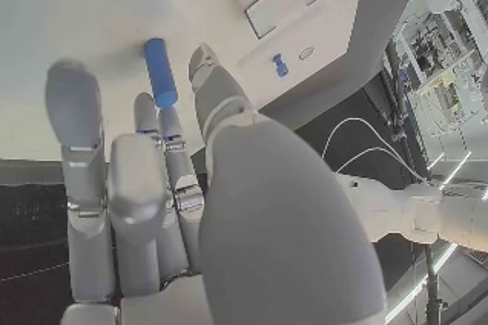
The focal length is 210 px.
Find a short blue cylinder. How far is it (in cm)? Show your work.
Pixel: (158, 69)
Edges: (151, 39), (168, 107)
Size in pixels = sqrt((168 - 151)^2 + (107 - 39)^2) = 70 px
Physical size ≈ 4.7 cm
Distance from the camera = focal length * physical size / size in pixels = 210 * 4.7 / 70 = 14.1 cm
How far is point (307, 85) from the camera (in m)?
0.383
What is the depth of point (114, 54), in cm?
13.8
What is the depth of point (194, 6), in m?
0.138
